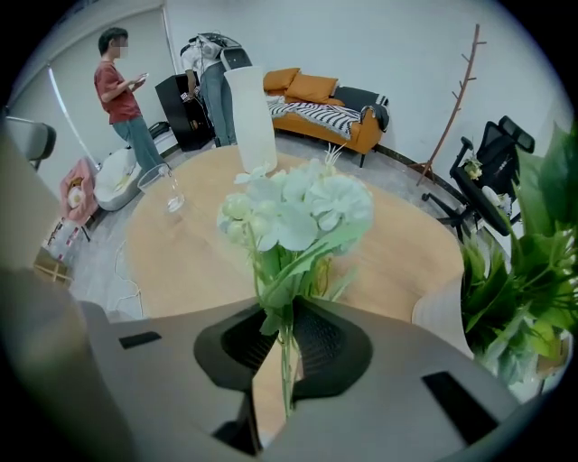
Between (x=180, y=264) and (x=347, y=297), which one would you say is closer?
(x=347, y=297)

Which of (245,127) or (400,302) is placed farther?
(245,127)

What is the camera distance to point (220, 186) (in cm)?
31.7

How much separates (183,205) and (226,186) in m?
0.118

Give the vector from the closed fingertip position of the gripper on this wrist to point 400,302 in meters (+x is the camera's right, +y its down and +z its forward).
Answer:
(0.178, 0.061, 0.053)

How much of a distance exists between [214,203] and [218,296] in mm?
200

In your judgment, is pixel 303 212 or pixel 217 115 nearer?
pixel 303 212

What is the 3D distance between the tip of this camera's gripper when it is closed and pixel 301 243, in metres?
0.051

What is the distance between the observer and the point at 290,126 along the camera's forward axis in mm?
1271

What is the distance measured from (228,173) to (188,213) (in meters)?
0.154

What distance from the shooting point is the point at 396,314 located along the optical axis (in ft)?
0.496

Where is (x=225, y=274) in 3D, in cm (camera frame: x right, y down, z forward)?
(-9.9, 7.2, 19.6)

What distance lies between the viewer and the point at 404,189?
3.289 feet

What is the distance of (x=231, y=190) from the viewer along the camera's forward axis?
30.5 cm

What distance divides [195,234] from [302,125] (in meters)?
1.430

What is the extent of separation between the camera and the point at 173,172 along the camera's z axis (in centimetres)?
39.2

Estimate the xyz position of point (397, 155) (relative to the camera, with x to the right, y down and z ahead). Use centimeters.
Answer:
(130.2, -87.8, 125.8)

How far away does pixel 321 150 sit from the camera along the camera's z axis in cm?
133.0

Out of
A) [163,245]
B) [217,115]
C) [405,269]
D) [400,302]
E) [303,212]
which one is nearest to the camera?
[303,212]

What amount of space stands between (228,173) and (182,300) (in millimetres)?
323

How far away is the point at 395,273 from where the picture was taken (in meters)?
0.185

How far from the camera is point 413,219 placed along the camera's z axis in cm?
24.4

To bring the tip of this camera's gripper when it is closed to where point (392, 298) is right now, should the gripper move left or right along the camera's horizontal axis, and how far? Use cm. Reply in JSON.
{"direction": "right", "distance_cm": 16.4}

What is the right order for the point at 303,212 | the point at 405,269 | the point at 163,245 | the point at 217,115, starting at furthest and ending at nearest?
1. the point at 217,115
2. the point at 163,245
3. the point at 405,269
4. the point at 303,212

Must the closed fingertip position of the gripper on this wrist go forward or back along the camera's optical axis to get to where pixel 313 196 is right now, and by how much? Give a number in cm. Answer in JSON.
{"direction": "back", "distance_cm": 2.2}

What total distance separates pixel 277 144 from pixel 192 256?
5.246 ft

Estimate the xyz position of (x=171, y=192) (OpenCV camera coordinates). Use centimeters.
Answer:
(-34.7, -10.7, 32.2)
